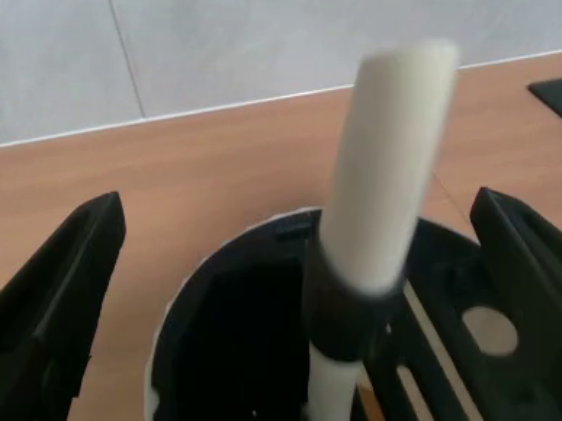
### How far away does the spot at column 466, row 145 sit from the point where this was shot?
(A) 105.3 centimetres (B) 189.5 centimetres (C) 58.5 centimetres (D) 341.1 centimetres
C

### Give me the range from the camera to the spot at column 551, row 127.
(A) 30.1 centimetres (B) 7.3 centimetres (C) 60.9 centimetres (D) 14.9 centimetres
C

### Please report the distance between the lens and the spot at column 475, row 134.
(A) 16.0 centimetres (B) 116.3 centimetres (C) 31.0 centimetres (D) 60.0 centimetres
D

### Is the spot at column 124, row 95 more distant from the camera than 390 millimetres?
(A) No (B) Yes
B

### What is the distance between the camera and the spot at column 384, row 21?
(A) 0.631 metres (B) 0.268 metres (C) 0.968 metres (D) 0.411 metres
A

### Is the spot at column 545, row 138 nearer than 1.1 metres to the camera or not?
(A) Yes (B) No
A

